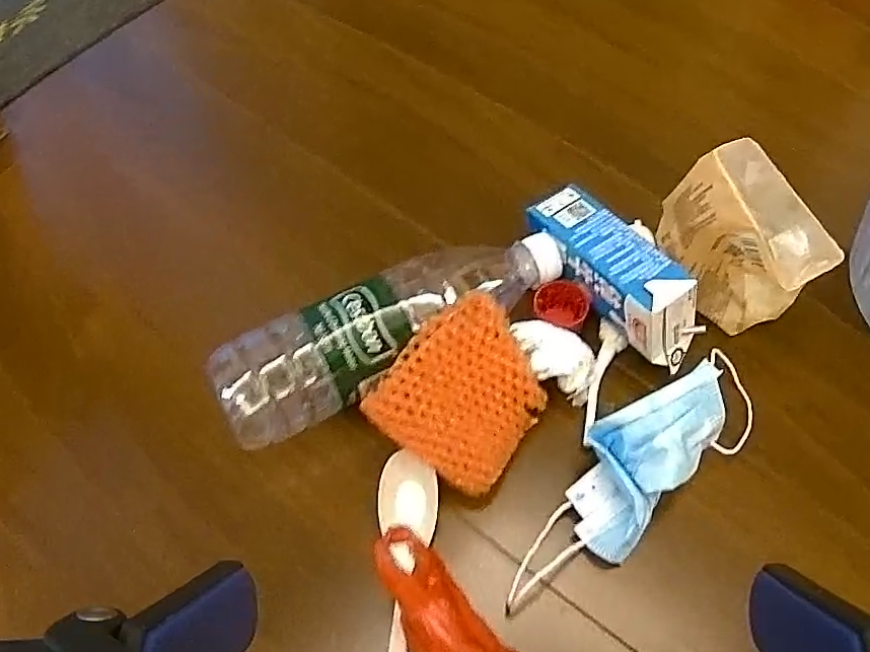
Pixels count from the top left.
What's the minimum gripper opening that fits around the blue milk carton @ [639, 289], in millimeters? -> About 52 millimeters.
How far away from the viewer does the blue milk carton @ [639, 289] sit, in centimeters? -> About 44.2 centimeters.
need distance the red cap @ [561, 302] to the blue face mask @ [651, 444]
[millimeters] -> About 126 millimeters.
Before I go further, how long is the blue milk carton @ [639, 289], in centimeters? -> About 13.3 centimeters.
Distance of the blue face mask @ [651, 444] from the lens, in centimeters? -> About 41.8 centimeters.
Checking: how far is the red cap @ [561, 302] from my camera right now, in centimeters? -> About 49.7 centimeters.
